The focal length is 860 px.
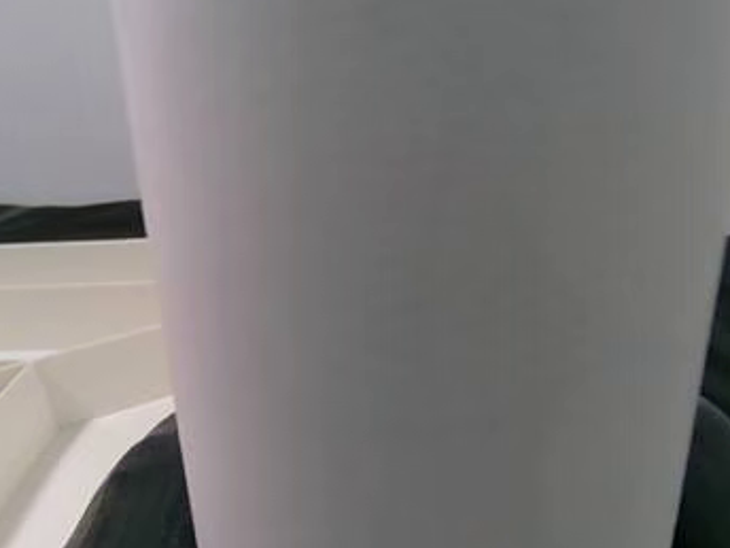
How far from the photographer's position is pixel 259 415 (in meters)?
0.05

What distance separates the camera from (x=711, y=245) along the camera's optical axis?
2.20 inches

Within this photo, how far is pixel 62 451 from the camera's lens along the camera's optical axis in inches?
12.46

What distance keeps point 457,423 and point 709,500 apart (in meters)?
0.03

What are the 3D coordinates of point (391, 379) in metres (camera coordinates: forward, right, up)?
(0.051, 0.002, -0.006)

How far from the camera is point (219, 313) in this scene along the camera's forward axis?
0.175 ft

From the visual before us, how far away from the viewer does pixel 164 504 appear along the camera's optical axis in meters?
0.07

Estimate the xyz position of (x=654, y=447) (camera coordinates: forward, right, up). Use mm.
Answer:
(55, 19, -11)

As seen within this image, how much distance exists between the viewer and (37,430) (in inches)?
12.49

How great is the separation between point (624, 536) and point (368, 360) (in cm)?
2.1

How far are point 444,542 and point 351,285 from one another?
0.66 inches

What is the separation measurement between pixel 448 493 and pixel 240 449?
1.3cm

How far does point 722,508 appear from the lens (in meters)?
0.06

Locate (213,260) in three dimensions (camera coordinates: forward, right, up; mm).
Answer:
(53, -9, 1)

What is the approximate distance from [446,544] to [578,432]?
0.035 feet

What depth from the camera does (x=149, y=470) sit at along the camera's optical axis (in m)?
0.07

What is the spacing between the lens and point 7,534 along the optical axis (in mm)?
267
